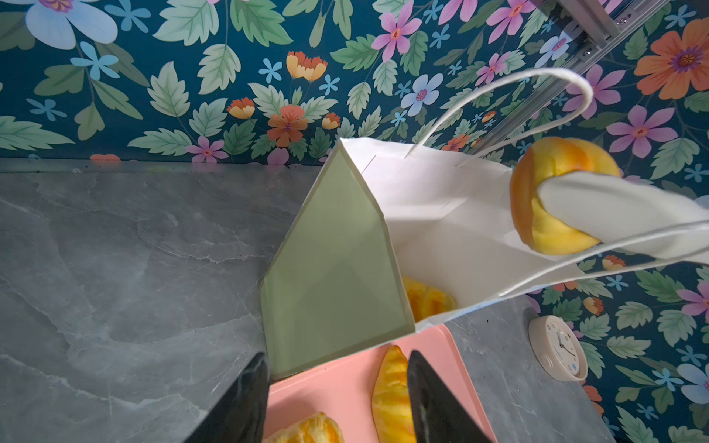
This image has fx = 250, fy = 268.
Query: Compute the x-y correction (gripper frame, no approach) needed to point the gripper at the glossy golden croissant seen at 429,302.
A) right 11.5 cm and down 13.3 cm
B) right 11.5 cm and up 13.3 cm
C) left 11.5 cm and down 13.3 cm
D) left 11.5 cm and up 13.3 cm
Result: A
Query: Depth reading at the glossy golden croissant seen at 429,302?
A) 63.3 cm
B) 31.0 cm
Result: B
